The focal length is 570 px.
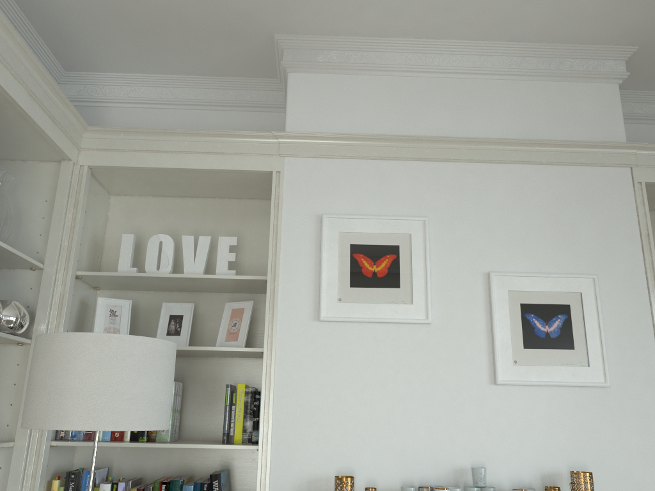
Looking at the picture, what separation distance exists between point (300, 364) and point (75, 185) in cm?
134

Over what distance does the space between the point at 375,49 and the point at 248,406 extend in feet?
6.03

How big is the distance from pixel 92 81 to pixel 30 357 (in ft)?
5.34

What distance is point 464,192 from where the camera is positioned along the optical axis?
2.70m

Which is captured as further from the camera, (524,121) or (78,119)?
(524,121)

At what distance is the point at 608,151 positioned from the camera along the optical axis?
2755mm

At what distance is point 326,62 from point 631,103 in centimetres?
182

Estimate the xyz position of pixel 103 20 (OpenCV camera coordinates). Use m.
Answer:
(-1.09, -1.09, 2.76)

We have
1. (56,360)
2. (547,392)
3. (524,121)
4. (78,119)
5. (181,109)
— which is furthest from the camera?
(181,109)

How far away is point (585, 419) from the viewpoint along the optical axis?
2416 mm

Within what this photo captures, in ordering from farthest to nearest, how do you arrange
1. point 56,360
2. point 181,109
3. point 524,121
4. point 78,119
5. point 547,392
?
point 181,109
point 524,121
point 78,119
point 547,392
point 56,360

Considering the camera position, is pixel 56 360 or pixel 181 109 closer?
pixel 56 360

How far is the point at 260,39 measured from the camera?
288 cm

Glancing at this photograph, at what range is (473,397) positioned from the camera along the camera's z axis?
2.43m

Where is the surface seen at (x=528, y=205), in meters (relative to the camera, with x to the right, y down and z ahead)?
(0.95, -0.19, 2.69)

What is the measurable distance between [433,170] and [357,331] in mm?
861

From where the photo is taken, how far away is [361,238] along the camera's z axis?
102 inches

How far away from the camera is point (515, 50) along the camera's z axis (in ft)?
9.42

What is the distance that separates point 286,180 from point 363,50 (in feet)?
2.60

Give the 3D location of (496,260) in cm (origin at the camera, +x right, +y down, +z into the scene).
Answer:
(77, 7, 261)

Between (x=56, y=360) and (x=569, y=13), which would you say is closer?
(x=56, y=360)

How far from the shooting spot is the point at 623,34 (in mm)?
2782

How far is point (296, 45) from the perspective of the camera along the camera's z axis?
285cm
